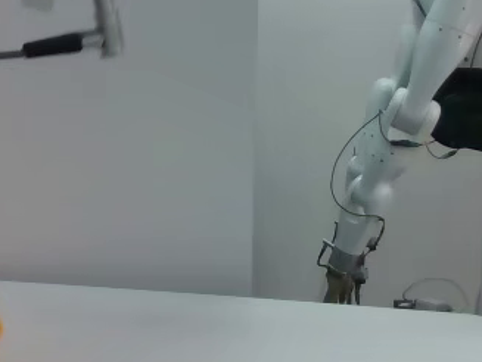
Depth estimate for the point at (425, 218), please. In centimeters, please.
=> That's 241.1 centimeters.
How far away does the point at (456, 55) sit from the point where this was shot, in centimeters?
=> Roughly 183.7 centimeters from the viewpoint.
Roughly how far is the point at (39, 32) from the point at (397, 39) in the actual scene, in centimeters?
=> Estimated: 164.7 centimeters.
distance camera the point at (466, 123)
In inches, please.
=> Roughly 81.3 inches from the viewpoint.
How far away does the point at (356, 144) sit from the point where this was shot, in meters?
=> The depth is 2.048 meters.
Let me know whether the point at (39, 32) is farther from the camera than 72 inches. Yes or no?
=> no
